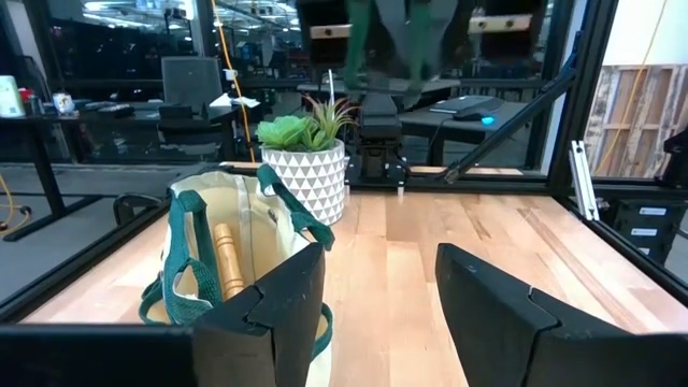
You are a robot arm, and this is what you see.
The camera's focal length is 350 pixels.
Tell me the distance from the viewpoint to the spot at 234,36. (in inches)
approx. 135.0 in

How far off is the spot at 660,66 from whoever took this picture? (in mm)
approx. 3000 mm

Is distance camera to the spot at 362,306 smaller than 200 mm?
nope

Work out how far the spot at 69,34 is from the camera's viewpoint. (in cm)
approx. 340.5 cm

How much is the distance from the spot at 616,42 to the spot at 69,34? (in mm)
approx. 5131 mm

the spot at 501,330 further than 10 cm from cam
nope

